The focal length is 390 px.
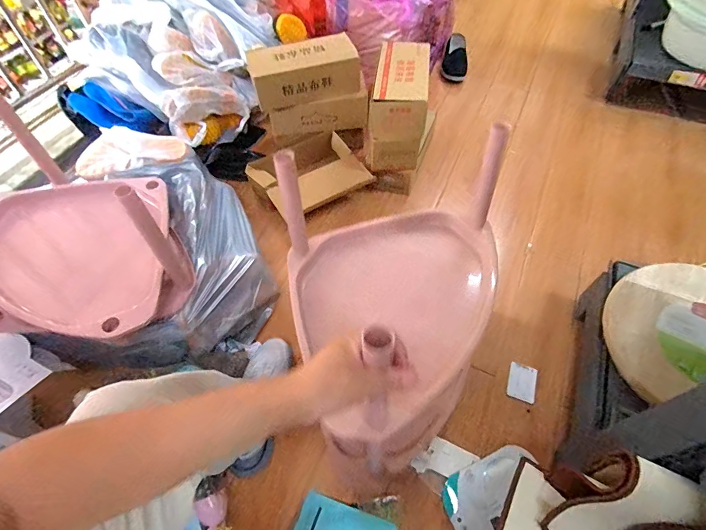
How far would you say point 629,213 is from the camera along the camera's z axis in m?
1.16

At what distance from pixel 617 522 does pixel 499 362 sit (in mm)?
414

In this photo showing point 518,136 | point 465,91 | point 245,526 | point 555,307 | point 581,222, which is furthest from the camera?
point 465,91

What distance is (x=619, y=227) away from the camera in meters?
1.14

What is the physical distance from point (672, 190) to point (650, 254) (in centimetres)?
28.8

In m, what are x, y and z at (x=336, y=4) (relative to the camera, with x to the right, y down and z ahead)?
(-0.056, -0.874, 1.318)

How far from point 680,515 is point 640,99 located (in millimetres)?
1438

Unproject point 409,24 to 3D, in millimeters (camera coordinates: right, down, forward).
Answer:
(185, -782, 1280)

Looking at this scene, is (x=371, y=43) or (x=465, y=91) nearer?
(x=371, y=43)

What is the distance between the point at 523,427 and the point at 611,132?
1.10m

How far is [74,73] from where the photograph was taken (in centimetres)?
131.7

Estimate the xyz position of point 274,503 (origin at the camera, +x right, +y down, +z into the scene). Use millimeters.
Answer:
(-153, 461, 761)

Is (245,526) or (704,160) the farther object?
(704,160)

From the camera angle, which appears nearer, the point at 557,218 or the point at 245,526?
the point at 245,526

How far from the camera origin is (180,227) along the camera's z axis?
848mm

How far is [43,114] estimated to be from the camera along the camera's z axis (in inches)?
52.81

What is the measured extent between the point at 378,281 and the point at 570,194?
85.2cm

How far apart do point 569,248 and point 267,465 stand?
94.8 cm

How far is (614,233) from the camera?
1.12m

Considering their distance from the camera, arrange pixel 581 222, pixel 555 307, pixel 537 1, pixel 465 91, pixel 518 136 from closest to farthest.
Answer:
1. pixel 555 307
2. pixel 581 222
3. pixel 518 136
4. pixel 465 91
5. pixel 537 1

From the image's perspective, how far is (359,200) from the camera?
1.20m

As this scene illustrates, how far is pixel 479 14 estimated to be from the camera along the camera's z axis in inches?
72.82

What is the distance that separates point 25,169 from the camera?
4.066 ft
